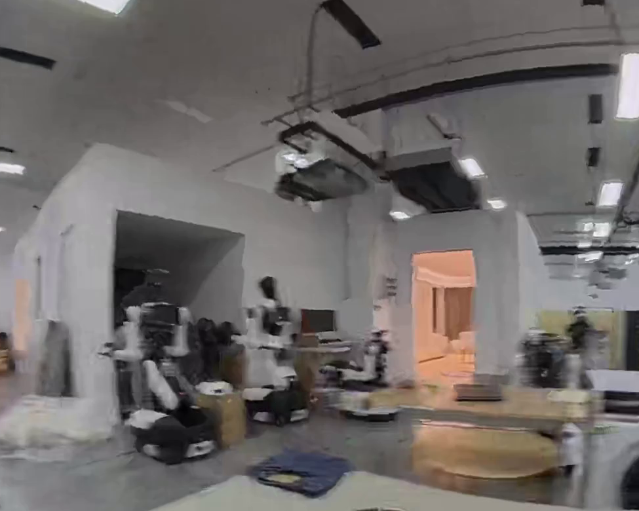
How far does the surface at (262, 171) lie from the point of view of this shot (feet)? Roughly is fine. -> From the viewpoint of this photo, the surface at (262, 171) is 22 feet away.
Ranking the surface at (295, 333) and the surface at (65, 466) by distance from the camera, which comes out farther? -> Out of the surface at (295, 333) and the surface at (65, 466), the one further from the camera is the surface at (295, 333).
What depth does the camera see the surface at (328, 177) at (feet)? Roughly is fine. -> Along the camera's viewing axis, the surface at (328, 177) is 20 feet out.
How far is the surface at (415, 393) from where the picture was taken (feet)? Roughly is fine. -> From the lens, the surface at (415, 393) is about 5 feet away.
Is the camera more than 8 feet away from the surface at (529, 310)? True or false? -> True.
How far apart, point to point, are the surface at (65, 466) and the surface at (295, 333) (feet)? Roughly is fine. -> From the surface at (65, 466) to the surface at (295, 333) it is 13 feet.
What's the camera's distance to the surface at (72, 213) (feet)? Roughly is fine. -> The camera's distance to the surface at (72, 213) comes out to 13 feet.
